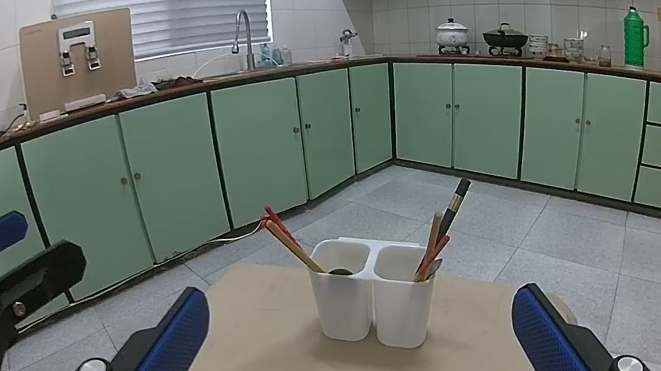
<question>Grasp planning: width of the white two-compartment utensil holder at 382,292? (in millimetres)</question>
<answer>137 mm.</answer>
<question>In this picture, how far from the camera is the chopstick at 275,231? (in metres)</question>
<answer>0.372 m.</answer>
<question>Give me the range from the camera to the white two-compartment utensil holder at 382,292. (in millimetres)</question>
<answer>410 mm.</answer>
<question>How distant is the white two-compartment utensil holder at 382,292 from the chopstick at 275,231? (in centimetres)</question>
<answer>13.8 cm.</answer>
